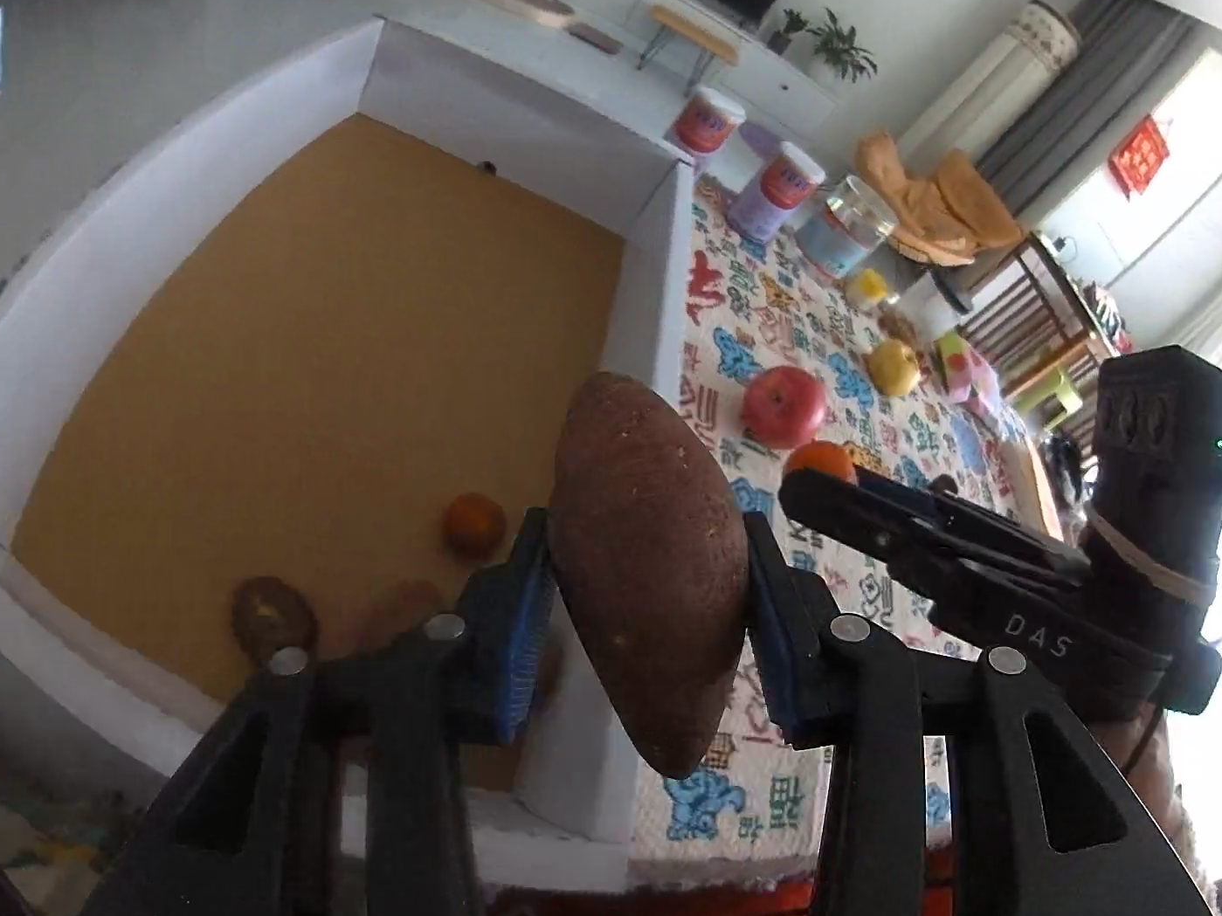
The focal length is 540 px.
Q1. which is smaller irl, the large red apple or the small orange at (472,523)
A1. the small orange

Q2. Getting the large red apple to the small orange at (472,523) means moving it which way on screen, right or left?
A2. left

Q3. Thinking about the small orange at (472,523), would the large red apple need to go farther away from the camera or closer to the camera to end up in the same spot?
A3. closer

